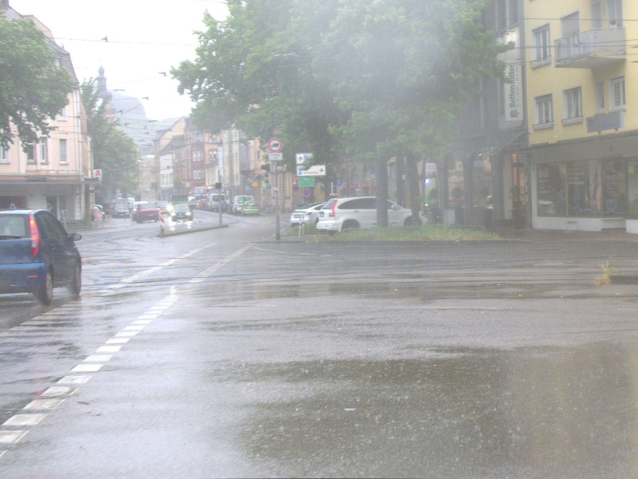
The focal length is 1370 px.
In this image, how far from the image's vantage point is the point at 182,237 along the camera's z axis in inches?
2556

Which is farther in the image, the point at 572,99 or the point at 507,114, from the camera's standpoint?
the point at 507,114

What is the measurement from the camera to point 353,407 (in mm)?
10444

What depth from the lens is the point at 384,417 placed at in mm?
9816

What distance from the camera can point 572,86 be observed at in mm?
52711

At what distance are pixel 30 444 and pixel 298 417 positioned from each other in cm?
203

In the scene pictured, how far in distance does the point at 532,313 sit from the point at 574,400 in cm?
712

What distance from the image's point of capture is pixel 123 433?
30.6 ft

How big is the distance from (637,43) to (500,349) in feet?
111

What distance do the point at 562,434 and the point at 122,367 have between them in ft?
17.4

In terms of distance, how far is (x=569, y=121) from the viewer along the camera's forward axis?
5308 centimetres

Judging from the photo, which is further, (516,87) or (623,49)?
(516,87)

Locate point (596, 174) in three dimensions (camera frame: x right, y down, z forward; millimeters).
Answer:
(10988, -2555, 54162)

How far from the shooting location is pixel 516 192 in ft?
203

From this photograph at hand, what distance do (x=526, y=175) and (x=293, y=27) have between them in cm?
1252

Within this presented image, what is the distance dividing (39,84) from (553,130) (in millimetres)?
35607

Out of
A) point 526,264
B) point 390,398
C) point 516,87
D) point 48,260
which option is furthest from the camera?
point 516,87

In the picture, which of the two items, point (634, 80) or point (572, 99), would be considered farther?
point (572, 99)

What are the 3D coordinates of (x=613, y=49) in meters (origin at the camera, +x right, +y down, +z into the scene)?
(9.84, -6.30, 45.63)

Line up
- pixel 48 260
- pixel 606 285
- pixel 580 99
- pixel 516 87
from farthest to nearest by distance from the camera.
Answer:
pixel 516 87 > pixel 580 99 > pixel 606 285 > pixel 48 260

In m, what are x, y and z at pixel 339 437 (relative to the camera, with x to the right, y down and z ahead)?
(0.13, 1.30, 9.08)

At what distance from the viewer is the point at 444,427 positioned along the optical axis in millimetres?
9392

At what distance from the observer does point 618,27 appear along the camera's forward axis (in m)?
47.6
